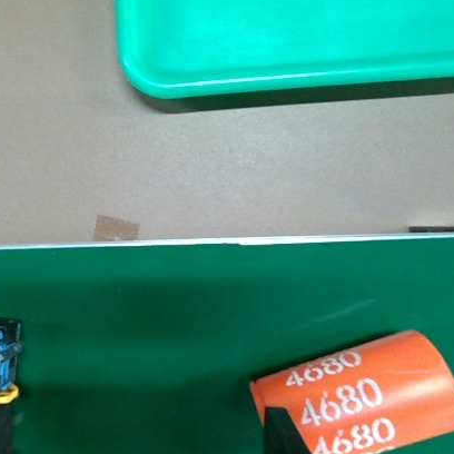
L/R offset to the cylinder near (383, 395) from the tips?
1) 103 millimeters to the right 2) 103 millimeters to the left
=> 1) 103 millimeters to the right
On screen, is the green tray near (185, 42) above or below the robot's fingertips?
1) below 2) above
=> 2) above
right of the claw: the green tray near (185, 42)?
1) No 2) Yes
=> 2) Yes
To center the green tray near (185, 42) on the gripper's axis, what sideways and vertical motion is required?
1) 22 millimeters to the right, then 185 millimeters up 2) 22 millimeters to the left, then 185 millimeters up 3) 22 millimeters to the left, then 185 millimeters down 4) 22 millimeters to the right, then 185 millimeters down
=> 1) 22 millimeters to the right, then 185 millimeters up
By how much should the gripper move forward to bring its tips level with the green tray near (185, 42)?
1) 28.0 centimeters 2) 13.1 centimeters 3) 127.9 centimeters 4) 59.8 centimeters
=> 2) 13.1 centimeters
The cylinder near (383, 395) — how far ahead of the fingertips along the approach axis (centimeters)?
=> 1.9 centimeters
